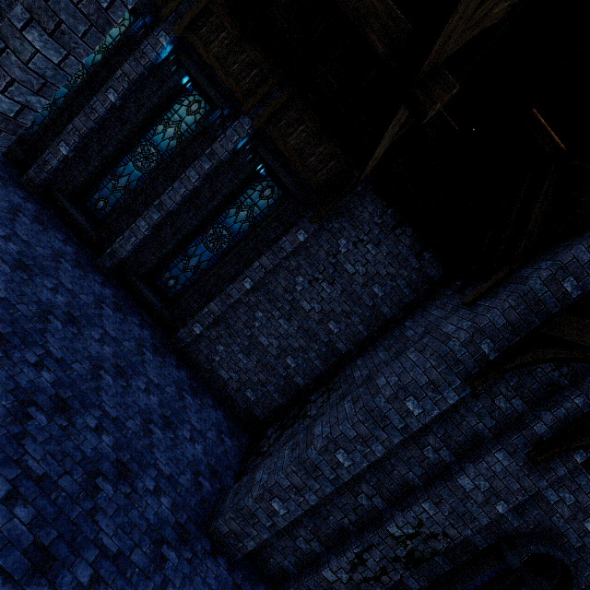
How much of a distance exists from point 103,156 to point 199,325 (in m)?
5.33

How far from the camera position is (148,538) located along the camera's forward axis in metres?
4.60

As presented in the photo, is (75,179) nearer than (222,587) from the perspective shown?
No

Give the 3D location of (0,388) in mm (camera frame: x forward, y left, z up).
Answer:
(4391, 4384, -1393)

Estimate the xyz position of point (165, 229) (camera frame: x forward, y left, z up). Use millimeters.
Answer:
(8305, 3646, 1856)

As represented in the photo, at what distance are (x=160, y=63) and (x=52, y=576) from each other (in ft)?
34.1

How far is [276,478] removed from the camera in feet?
17.0

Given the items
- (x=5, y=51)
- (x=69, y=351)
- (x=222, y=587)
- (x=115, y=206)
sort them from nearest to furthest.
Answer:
(x=5, y=51) → (x=222, y=587) → (x=69, y=351) → (x=115, y=206)

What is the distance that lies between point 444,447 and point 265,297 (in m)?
5.23

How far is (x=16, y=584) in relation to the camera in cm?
323

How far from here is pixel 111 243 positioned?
8.47 meters

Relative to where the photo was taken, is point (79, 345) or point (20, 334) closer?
point (20, 334)

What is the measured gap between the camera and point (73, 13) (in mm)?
3088

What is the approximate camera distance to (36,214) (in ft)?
25.5

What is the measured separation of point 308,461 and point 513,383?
146 inches

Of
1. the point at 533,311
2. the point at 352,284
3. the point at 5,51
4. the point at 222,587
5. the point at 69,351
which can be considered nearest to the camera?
the point at 5,51

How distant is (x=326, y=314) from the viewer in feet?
26.5

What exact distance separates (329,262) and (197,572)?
6723 millimetres

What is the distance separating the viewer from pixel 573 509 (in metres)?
5.16

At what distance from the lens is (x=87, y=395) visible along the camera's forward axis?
17.8 feet

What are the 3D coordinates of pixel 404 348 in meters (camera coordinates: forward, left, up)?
(6.35, -2.35, -1.16)

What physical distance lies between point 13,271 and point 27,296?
66cm

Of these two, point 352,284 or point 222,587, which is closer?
point 222,587
